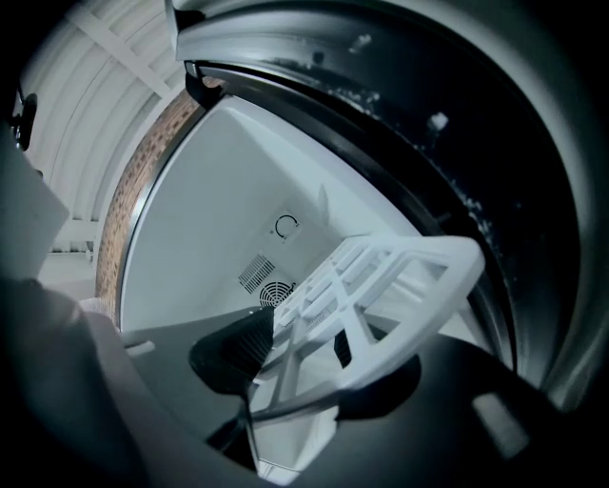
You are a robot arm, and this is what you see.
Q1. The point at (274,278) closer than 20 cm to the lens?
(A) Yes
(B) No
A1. (B)

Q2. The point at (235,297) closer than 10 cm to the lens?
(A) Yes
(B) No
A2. (B)

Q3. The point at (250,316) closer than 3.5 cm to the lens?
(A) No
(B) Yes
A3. (A)

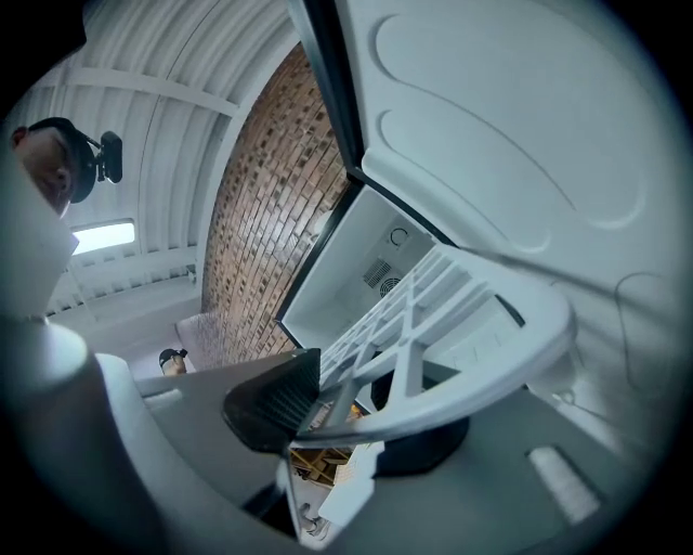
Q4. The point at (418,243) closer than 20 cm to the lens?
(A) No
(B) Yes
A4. (A)

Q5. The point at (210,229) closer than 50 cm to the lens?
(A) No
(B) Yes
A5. (A)

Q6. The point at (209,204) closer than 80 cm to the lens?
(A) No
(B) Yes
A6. (A)

